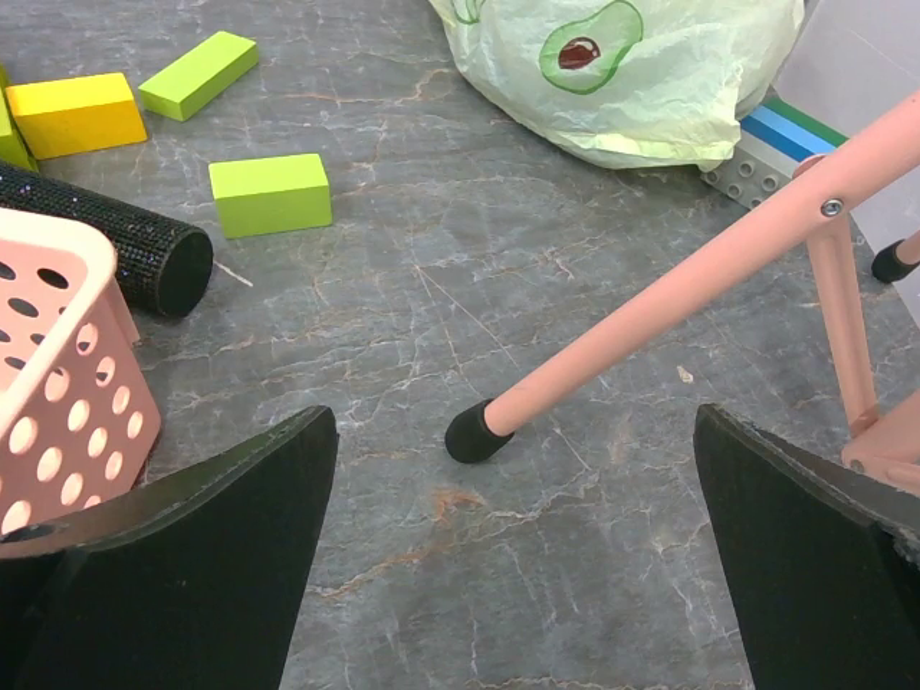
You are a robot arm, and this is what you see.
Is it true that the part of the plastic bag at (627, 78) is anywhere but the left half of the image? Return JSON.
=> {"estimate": "yes"}
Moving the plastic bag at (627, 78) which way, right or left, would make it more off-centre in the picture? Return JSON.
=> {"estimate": "right"}
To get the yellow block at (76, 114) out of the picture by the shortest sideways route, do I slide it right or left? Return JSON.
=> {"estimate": "left"}
